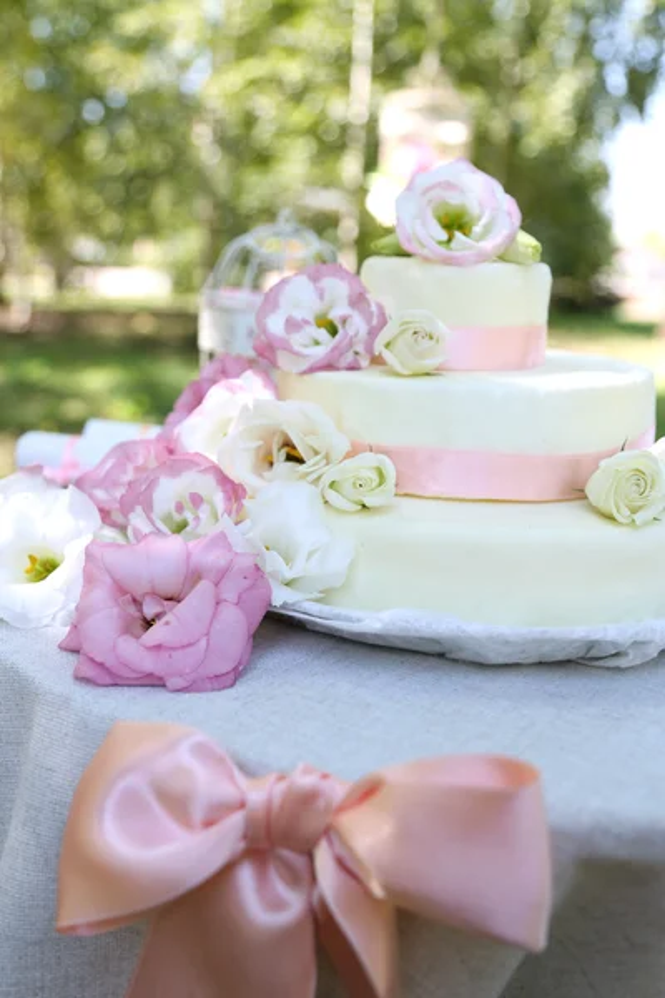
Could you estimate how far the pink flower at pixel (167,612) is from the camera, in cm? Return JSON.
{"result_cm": 88}
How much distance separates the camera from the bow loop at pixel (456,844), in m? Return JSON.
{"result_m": 0.74}
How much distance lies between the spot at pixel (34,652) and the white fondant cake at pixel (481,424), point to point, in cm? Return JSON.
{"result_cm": 29}
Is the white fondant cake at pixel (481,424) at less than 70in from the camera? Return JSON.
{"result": true}
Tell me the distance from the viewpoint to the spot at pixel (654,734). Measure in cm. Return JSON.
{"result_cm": 84}
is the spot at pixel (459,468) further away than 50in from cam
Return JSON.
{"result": false}
